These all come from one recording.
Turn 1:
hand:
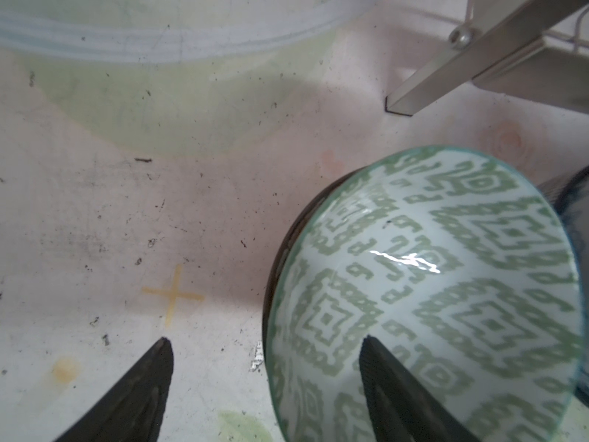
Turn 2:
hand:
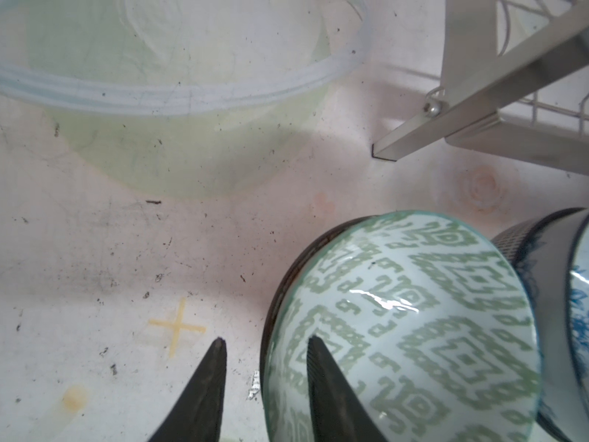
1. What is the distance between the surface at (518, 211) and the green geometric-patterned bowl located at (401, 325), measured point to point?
15.0 centimetres
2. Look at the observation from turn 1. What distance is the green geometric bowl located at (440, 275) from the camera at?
It's roughly 13.9 centimetres from the lens.
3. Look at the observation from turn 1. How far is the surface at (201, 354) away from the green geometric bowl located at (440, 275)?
The distance is about 13.6 centimetres.
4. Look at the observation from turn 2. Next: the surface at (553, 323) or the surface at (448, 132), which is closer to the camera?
The surface at (553, 323) is closer.
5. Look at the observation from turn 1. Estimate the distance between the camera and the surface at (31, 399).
Looks like 11.5 centimetres.
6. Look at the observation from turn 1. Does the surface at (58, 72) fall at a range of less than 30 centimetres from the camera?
yes
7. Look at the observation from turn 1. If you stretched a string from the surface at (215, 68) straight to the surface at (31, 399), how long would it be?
~19.3 centimetres
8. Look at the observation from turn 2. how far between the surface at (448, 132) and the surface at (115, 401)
Close to 23.7 centimetres.
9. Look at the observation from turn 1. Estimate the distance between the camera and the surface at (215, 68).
The surface at (215, 68) sits about 14.2 centimetres away.
